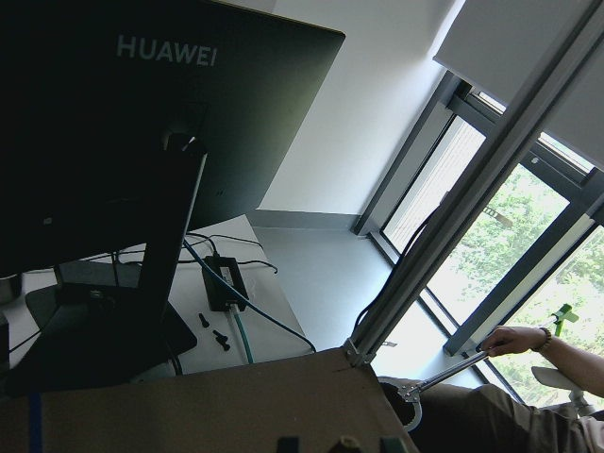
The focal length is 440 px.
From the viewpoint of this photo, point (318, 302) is 194.4 cm away.
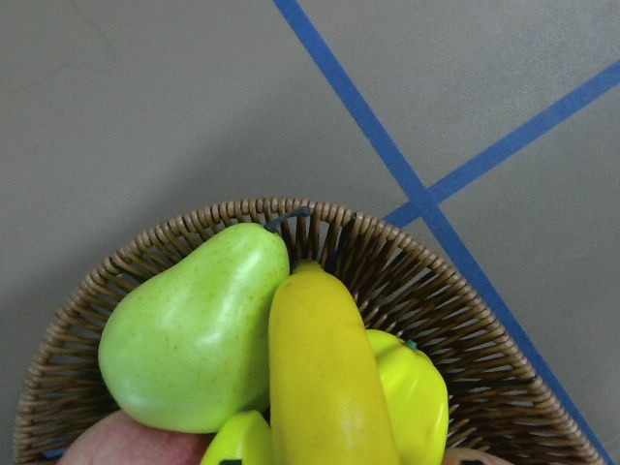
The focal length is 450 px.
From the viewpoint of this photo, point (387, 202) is 23.4 cm away.
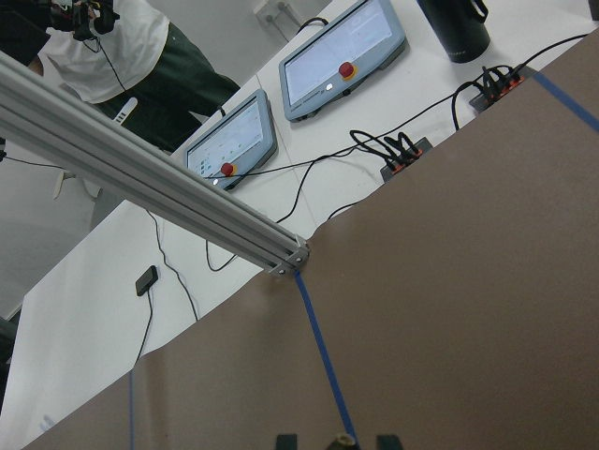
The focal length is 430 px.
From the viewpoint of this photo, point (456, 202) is 51.8 cm away.
